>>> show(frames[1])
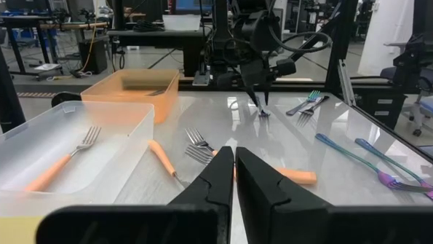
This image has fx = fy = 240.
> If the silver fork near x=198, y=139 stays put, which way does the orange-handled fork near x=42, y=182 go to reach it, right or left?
Right.
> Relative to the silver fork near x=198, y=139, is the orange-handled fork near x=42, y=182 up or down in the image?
Down.
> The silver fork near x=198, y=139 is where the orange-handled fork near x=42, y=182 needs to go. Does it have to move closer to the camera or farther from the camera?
Farther.
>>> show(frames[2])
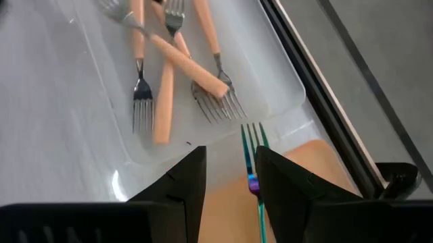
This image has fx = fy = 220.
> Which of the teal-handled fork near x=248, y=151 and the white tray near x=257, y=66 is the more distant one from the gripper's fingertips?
The white tray.
